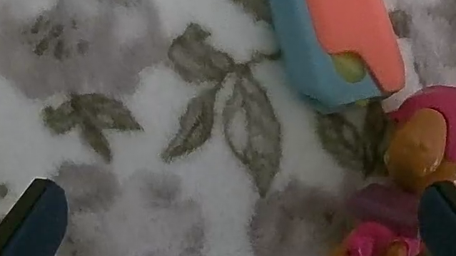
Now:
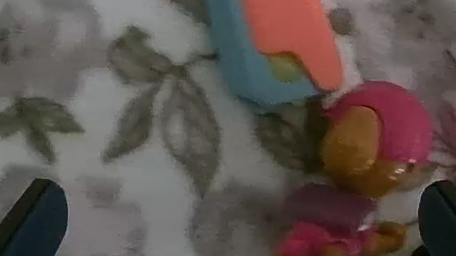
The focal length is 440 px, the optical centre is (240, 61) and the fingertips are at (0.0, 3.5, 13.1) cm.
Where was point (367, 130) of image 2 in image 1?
[434, 131]
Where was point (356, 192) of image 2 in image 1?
[417, 193]
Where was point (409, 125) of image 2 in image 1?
out of view
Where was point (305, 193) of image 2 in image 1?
[366, 194]
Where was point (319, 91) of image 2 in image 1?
[382, 92]
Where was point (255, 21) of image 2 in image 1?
[320, 20]
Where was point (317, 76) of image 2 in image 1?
[381, 77]
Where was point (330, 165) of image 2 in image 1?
[394, 166]
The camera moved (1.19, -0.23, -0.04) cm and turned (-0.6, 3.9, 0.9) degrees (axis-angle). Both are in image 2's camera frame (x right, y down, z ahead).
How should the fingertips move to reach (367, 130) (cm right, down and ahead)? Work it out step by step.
Same point in image 1: (434, 131)
Lens distortion: too large to triangulate
Estimated depth: about 13.1 cm
Right of the camera = (x - centre x) * depth / focal length = (367 - 240) * 13.1 / 440 = 3.8 cm
Down from the camera = (y - centre y) * depth / focal length = (130 - 61) * 13.1 / 440 = 2.1 cm
Offset = (right, down, depth) - fingertips = (3.8, 2.1, 13.1) - (0.0, 3.5, 13.1) = (3.8, -1.4, 0.0) cm
Between the fingers? maybe
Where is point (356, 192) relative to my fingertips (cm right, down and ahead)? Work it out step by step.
Same point in image 1: (417, 193)
Lens distortion: too large to triangulate
Estimated depth: about 13.3 cm
Right of the camera: about 3.7 cm
Down from the camera: about 4.2 cm
Offset = (right, down, depth) - fingertips = (3.7, 4.2, 13.3) - (0.0, 3.5, 13.1) = (3.7, 0.7, 0.2) cm
Between the fingers? maybe
